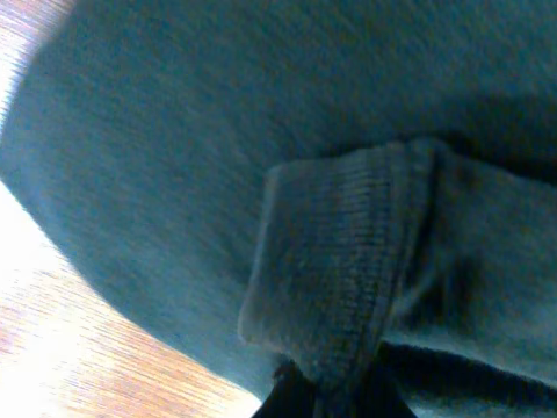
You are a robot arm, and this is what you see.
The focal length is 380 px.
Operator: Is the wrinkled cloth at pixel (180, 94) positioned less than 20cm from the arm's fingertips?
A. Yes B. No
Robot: A. Yes
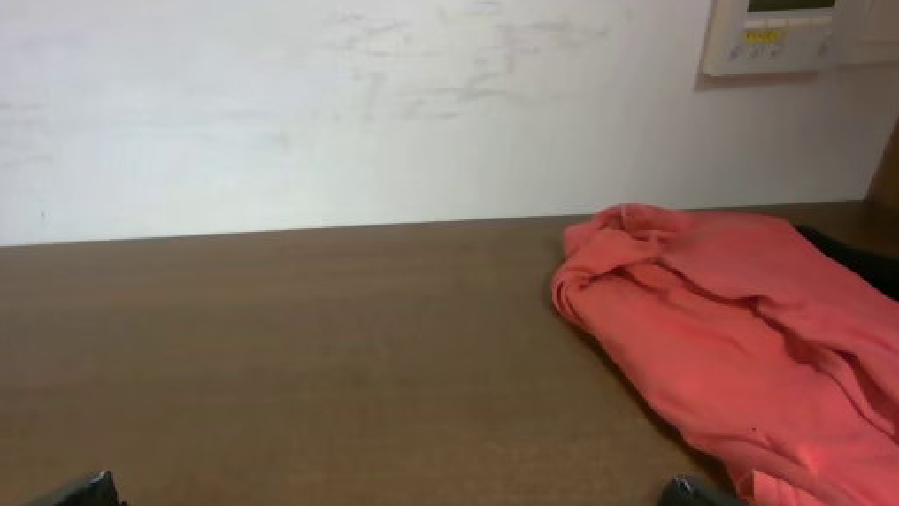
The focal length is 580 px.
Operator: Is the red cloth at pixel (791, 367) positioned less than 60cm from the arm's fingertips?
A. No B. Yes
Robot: B. Yes
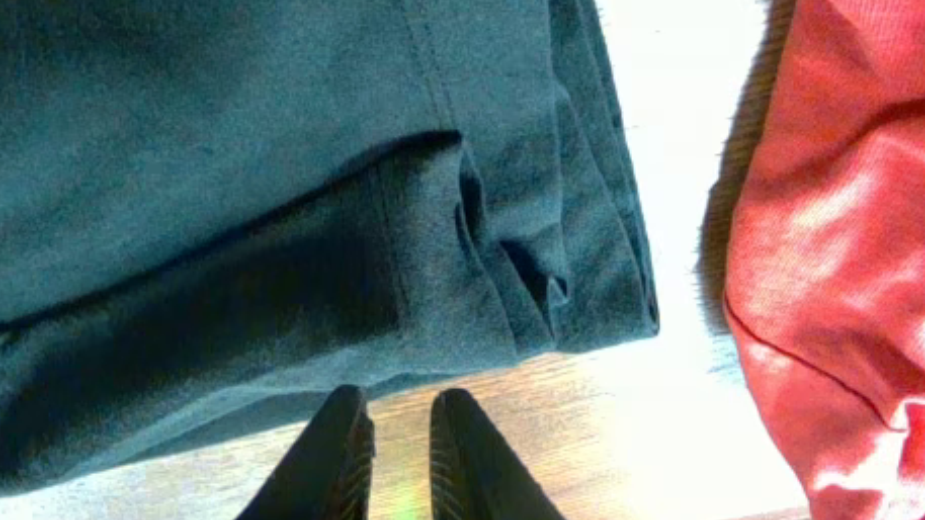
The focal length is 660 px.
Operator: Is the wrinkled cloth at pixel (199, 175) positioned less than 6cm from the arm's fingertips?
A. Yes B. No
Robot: B. No
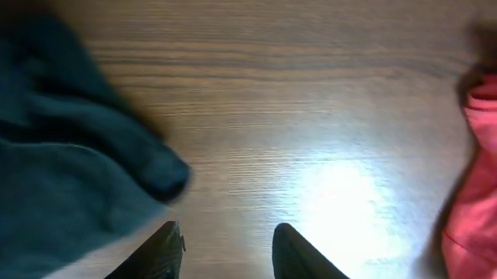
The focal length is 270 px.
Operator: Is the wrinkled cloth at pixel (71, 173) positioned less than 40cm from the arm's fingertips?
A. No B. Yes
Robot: B. Yes
